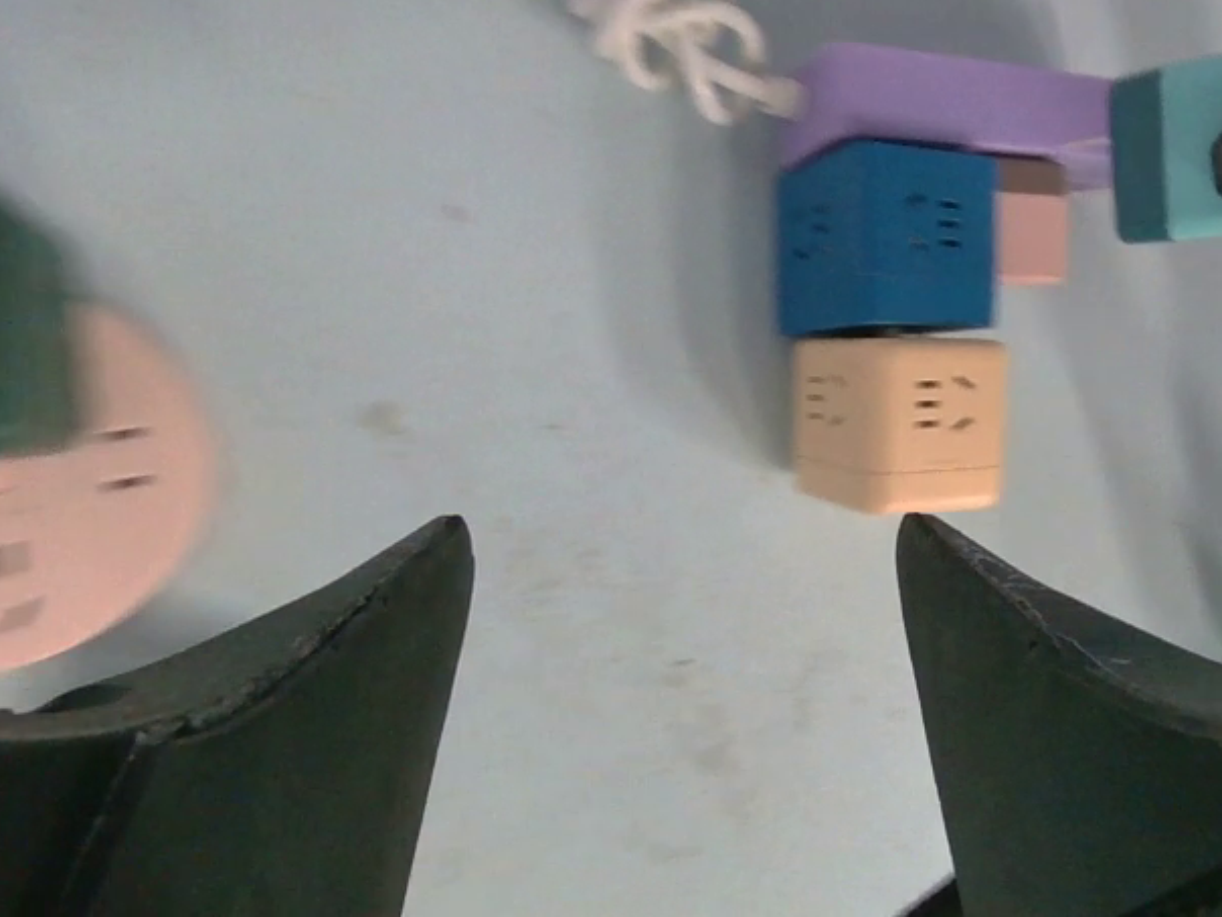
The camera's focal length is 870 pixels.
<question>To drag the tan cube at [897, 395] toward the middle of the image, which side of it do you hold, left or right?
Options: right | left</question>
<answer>left</answer>
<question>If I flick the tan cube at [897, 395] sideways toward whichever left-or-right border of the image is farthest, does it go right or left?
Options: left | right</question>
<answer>left</answer>
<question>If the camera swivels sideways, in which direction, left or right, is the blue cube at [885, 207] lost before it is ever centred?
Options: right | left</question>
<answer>left</answer>
